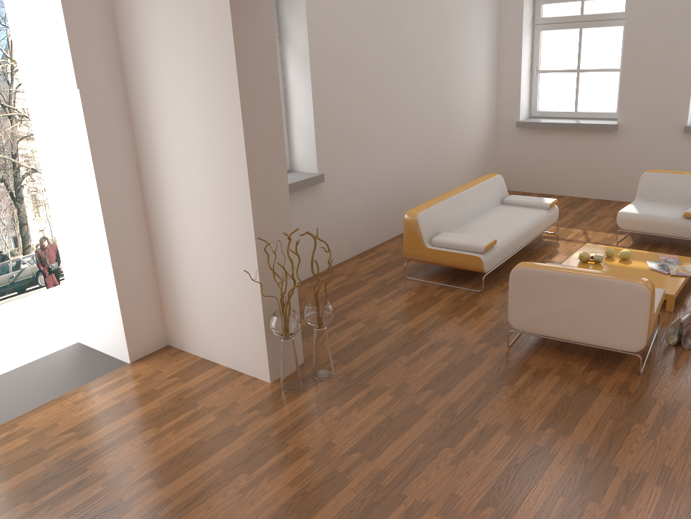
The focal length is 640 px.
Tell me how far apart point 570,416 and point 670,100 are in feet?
17.9

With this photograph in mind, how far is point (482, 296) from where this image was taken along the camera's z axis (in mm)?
5593

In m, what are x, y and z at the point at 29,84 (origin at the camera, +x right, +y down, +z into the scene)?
(-2.22, -1.22, 4.46)

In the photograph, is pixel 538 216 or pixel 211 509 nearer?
pixel 211 509

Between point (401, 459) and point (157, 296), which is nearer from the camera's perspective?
point (401, 459)

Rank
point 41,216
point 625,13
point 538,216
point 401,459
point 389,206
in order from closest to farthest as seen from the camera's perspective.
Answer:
1. point 401,459
2. point 41,216
3. point 538,216
4. point 389,206
5. point 625,13

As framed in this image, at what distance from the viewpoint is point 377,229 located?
280 inches

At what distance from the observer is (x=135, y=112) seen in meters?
4.40

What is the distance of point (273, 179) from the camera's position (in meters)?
4.08

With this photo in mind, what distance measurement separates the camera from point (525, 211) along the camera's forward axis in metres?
6.82

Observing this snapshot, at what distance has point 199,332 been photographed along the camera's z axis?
4701mm

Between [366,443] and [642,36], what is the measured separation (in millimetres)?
6480

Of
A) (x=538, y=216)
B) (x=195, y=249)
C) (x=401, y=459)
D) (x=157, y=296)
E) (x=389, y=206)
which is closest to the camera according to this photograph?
(x=401, y=459)

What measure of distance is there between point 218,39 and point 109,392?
245cm

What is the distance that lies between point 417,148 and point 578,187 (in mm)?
2596

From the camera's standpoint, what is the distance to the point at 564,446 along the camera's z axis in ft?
11.5

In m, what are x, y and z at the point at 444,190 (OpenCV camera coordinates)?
(1.27, -0.89, 8.20)

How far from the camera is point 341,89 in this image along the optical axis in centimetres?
623

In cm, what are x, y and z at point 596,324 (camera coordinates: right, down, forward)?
(166, 43, 420)

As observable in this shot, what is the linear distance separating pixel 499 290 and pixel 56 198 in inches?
147

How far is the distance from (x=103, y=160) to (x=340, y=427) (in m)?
2.39

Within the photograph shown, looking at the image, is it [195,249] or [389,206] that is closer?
[195,249]

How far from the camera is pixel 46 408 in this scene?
4197 mm
